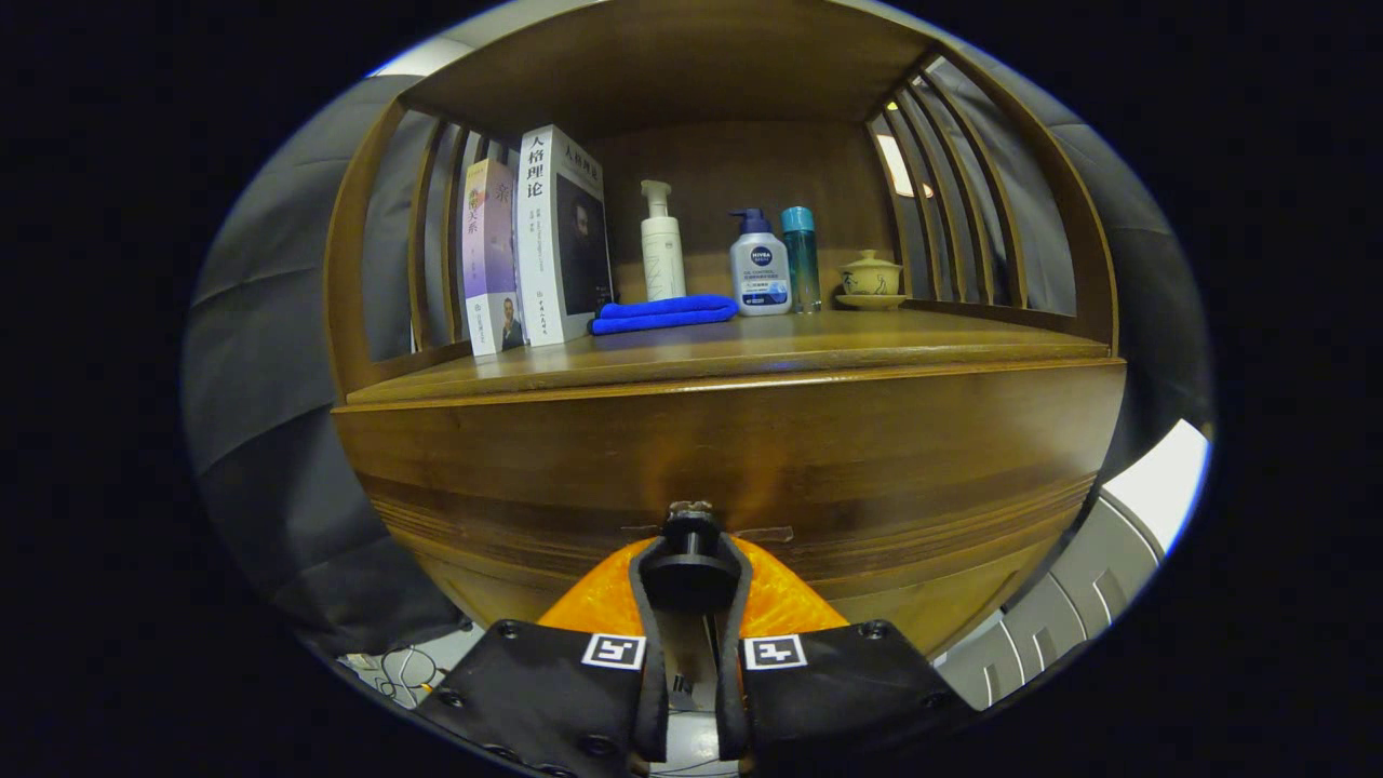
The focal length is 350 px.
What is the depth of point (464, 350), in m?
0.31
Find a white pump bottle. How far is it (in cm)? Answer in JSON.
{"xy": [665, 279], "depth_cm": 35.2}
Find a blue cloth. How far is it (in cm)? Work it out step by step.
Pixel: (698, 309)
Endpoints: (591, 321), (735, 304)
Span in pixels = √((735 − 591)² + (321 − 304)²) = 145 px
True span ≈ 13.3 cm
Distance from the camera = focal length × true span / span in pixels = 350 × 13.3 / 145 = 32.1 cm
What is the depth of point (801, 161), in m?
0.37
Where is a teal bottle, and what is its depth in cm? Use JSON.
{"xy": [800, 228], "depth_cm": 32.2}
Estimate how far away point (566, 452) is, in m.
0.15
